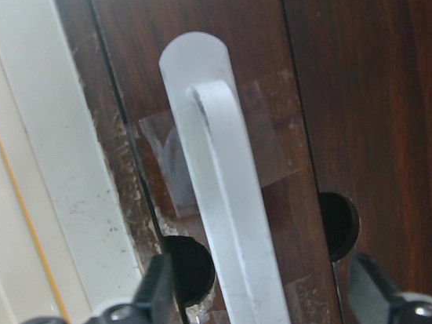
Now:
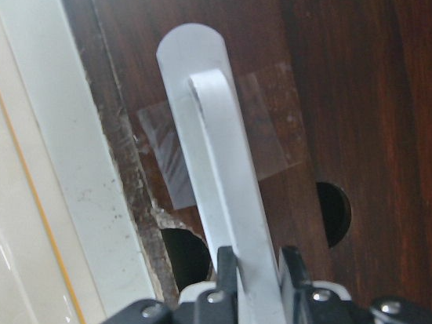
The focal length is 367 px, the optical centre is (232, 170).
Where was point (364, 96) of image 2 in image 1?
[375, 103]
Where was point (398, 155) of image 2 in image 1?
[409, 164]
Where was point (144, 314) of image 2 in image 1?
on the gripper
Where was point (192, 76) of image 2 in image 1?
[198, 82]
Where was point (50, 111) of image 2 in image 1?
[39, 116]
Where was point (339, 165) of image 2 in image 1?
[348, 174]
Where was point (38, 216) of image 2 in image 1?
[26, 230]
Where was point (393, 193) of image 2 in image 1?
[403, 203]
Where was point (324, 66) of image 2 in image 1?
[334, 70]
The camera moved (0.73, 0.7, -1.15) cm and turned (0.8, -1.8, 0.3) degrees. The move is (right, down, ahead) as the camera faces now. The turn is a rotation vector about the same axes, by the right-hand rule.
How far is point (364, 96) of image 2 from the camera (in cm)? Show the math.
Same point in image 1: (375, 103)
Lens distortion: small
Corrected for the turn = (375, 103) rotated by (-0.8, 1.8, -0.3) degrees = (388, 107)
Disparity in x = 388 − 364 = 24 px
Pixels from centre = 388 − 232 = 156 px
Depth = (focal length × move right − pixels from centre × move ahead) ÷ disparity = (367 × 0.73 − 156 × (-1.15)) ÷ 24 = (267.91 − (-179.4)) ÷ 24 = 447.31 ÷ 24 = 18.6 cm
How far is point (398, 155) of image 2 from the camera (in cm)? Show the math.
Same point in image 1: (409, 164)
Lens distortion: small
Corrected for the turn = (409, 164) rotated by (-0.8, 1.8, -0.3) degrees = (423, 168)
Disparity in x = 423 − 398 = 25 px
Pixels from centre = 423 − 232 = 191 px
Depth = (focal length × move right − pixels from centre × move ahead) ÷ disparity = (367 × 0.73 − 191 × (-1.15)) ÷ 25 = (267.91 − (-219.65)) ÷ 25 = 487.56 ÷ 25 = 19.5 cm
